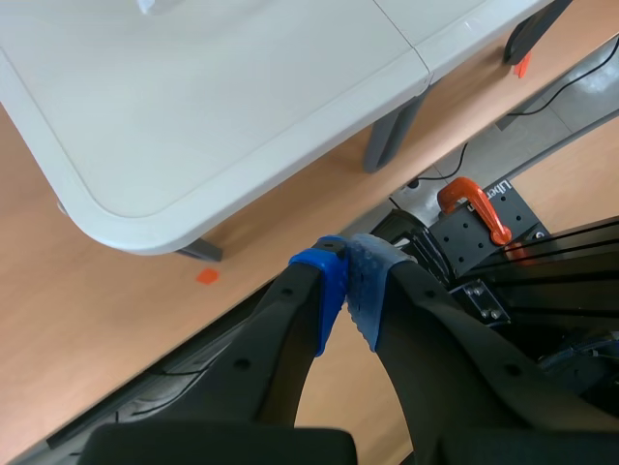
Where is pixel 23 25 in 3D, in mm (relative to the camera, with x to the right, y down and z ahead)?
(-213, -158, 278)

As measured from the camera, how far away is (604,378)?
0.429 meters

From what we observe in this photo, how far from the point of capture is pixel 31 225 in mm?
492

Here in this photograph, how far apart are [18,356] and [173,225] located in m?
0.371

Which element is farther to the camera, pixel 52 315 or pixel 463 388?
pixel 52 315

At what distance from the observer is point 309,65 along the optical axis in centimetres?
27.7

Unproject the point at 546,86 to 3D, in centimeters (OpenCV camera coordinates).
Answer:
(33.1, -21.7, 53.2)

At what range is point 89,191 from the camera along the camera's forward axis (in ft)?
0.849

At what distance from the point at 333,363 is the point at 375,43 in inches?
13.34

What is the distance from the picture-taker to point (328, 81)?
275mm

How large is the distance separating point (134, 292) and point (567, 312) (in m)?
0.462

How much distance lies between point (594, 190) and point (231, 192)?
0.473 meters

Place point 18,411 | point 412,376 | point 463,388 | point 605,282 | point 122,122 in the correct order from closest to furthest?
1. point 463,388
2. point 412,376
3. point 605,282
4. point 122,122
5. point 18,411

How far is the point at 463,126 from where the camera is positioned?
1.672ft

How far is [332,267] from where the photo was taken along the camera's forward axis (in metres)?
0.115

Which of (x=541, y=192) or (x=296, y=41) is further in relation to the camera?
(x=541, y=192)

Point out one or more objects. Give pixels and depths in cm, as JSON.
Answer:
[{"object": "worktop", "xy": [194, 115], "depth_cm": 27.1}]

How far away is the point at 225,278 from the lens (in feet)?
1.573
